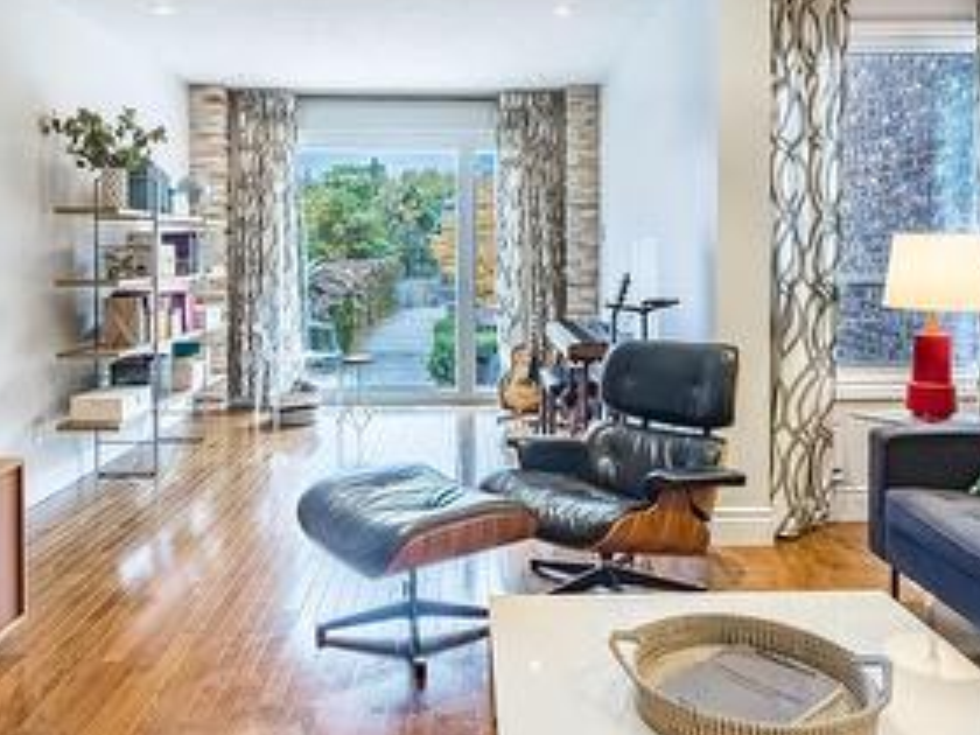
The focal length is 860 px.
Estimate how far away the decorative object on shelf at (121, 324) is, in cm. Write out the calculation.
Edge pixels: (124, 292), (124, 350)
Physical size ≈ 31.0 cm
Size in pixels = 350 - 292 = 58 px
Distance = focal length * physical size / size in pixels = 860 * 31.0 / 58 = 459.7 cm
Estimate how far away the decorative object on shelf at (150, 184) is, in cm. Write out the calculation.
Edge pixels: (150, 161), (151, 214)
Physical size ≈ 28.4 cm
Size in pixels = sqrt((151 - 150)^2 + (214 - 161)^2) = 53 px
Distance = focal length * physical size / size in pixels = 860 * 28.4 / 53 = 460.8 cm
